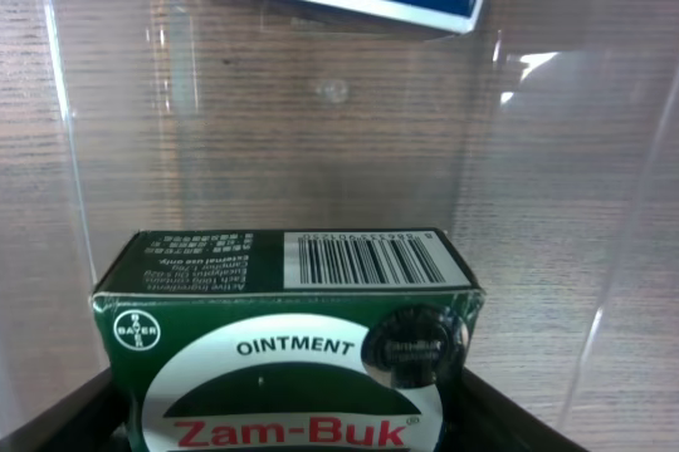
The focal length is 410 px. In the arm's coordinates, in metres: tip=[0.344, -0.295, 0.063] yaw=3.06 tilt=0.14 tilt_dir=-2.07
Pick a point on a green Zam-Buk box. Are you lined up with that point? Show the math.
Green Zam-Buk box: pixel (286, 334)
Going straight down, the gripper lands at: (287, 371)
Offset right in the picture ≈ -0.002 m
Offset up in the picture ≈ 0.024 m
Picture right, in the arm's axes = (cos(yaw), sin(yaw)) = (cos(3.06), sin(3.06)) = (-0.997, 0.082)
Picture up, in the arm's axes = (-sin(yaw), cos(yaw)) = (-0.082, -0.997)
Move = offset right × picture right + offset up × picture up = -0.002 × (-0.997, 0.082) + 0.024 × (-0.082, -0.997) = (0.000, -0.024) m
Target = tip + move = (0.344, -0.295) + (0.000, -0.024) = (0.344, -0.319) m
Length of the move = √(0.000² + (-0.024)²) = 0.024 m
Lined up (within 0.02 m)? 0.024 ≥ 0.02, so no
